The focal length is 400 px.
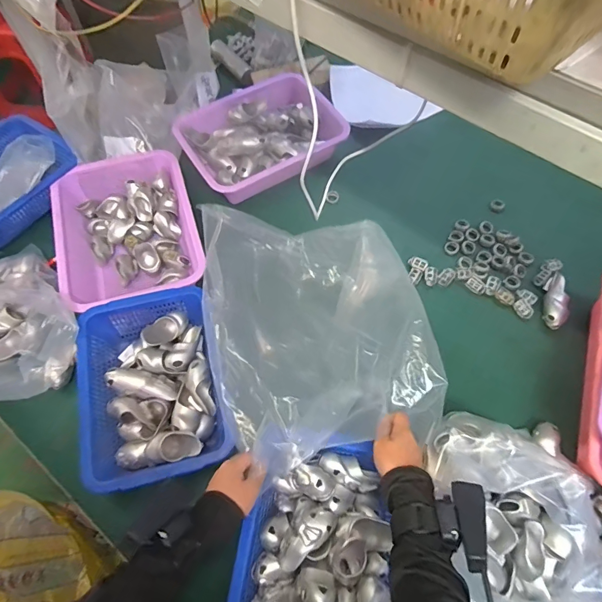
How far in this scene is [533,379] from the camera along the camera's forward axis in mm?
645

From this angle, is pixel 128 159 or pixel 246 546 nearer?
pixel 246 546

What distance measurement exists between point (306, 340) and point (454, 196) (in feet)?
1.934

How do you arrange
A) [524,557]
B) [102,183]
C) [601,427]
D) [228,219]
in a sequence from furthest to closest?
[102,183] → [228,219] → [601,427] → [524,557]

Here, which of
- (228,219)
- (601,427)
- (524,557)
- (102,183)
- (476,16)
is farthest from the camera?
(102,183)

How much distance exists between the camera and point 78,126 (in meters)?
0.714

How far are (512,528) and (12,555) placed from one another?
0.893 m

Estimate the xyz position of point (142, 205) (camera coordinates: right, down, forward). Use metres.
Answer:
(-0.290, -0.175, 0.738)

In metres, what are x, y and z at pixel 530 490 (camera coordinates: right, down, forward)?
(0.266, 0.219, 0.467)

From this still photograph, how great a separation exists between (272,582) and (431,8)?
55.2cm

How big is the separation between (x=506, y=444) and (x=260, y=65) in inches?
35.94

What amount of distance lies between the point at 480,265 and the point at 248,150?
1.627 ft

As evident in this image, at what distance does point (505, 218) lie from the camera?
3.103 ft

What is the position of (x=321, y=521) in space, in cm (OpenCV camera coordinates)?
(2.3, 25.1, 45.9)

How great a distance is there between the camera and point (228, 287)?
627 millimetres

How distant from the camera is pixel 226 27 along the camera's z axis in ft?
3.290

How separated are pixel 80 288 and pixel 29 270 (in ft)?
0.343

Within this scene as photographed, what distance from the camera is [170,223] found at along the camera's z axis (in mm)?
731

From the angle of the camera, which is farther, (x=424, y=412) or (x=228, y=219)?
(x=228, y=219)

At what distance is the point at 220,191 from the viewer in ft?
2.464

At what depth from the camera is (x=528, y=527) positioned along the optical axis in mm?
445

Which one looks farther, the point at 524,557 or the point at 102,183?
the point at 102,183

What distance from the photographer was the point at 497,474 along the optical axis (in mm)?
446
